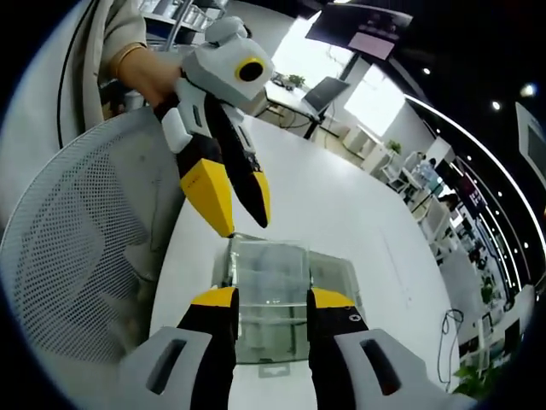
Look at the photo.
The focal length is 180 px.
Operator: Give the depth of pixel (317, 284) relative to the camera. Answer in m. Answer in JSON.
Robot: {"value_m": 0.25}
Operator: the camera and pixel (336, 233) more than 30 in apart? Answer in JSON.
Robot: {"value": false}
